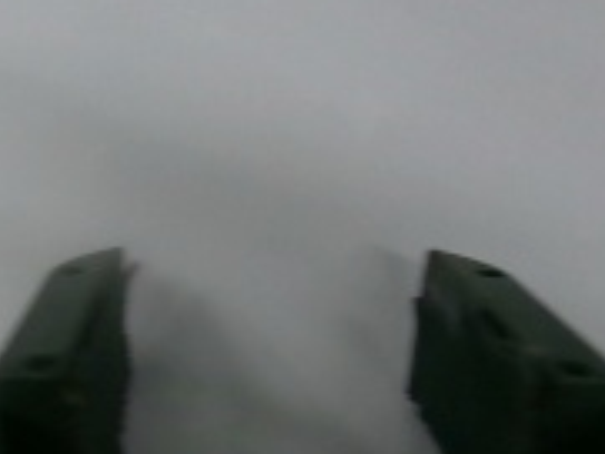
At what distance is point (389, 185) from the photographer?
0.146 meters

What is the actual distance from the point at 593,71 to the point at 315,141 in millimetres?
59

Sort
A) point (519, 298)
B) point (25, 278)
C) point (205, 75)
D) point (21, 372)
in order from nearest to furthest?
point (21, 372) < point (519, 298) < point (25, 278) < point (205, 75)

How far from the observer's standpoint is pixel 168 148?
0.144m

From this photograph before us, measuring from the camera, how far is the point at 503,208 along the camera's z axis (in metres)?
0.146

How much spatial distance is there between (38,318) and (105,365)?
0.033 ft

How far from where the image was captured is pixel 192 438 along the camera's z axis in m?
0.125

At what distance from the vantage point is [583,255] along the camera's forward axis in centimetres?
14.4

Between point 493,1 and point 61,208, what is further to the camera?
point 493,1

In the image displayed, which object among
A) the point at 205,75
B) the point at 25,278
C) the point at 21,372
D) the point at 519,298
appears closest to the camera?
the point at 21,372

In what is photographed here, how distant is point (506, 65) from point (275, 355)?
0.255ft

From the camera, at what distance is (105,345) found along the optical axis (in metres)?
0.086

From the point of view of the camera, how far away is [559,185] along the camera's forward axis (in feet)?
0.488

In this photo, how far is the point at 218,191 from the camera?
142mm

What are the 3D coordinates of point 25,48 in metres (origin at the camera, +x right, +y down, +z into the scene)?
(-0.058, -0.038, 0.149)

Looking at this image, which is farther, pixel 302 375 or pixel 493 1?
pixel 493 1

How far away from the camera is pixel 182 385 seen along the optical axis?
0.419ft

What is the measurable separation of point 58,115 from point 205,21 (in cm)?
3.7

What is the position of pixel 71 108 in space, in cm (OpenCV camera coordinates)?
(-4.7, -2.4, 14.5)

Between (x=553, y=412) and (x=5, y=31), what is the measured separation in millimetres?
131

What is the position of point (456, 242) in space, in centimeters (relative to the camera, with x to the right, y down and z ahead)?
(2.8, 0.3, 14.3)

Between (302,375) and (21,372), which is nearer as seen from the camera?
(21,372)
